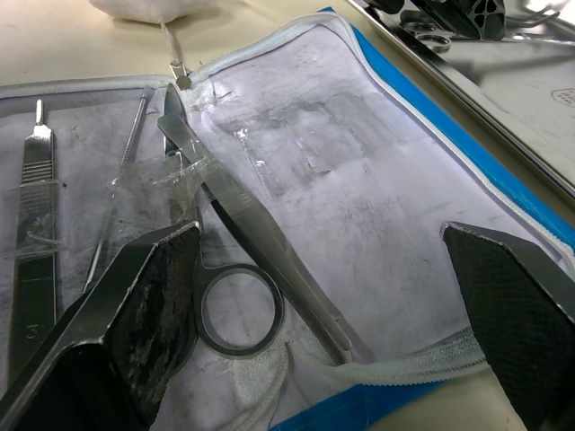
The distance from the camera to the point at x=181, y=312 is 8cm.
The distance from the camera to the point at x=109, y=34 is 20cm.
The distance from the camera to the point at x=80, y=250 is 10cm.
